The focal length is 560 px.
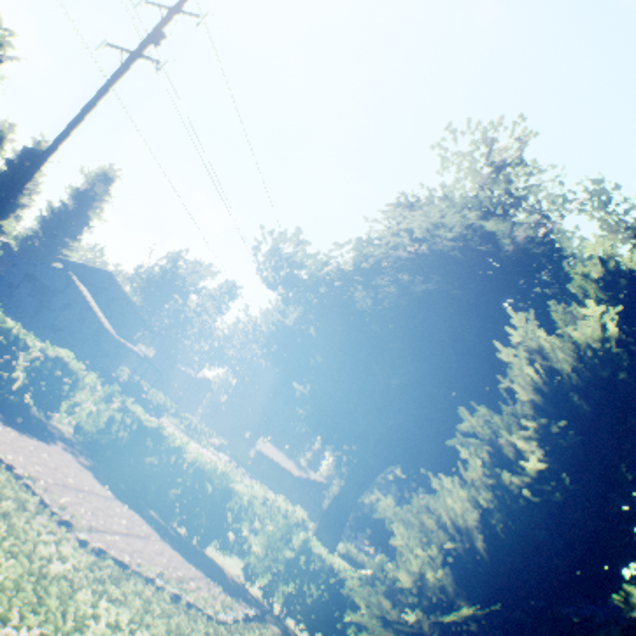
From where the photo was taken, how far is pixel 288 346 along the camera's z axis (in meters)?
36.4

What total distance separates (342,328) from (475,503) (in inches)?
663

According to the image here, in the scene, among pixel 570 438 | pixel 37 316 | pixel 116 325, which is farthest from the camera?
pixel 116 325

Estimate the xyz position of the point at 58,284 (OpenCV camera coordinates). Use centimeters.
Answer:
(-2524, -329, 5116)

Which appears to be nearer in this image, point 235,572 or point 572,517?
point 572,517

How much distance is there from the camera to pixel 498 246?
28146 millimetres

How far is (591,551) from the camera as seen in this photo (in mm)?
9483

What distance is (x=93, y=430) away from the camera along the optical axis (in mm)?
15852

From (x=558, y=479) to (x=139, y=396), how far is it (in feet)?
145

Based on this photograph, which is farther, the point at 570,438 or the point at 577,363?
the point at 577,363

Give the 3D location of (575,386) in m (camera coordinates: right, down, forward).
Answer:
(4.38, 1.12, 10.69)

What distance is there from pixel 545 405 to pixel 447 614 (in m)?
4.08

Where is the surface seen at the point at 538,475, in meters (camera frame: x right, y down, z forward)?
(3.53, 2.53, 10.14)

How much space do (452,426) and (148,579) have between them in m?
19.6

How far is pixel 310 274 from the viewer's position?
28859 mm

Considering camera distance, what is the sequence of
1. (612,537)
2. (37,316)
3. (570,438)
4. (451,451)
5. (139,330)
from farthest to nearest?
(139,330) → (37,316) → (451,451) → (570,438) → (612,537)

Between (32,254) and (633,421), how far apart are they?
79559mm

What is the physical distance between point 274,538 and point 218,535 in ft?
4.36

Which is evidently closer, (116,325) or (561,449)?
(561,449)

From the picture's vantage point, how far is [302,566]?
13117 millimetres

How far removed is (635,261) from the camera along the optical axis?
444 inches

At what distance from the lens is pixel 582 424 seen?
35.5 feet

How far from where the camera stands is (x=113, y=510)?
37.8 ft
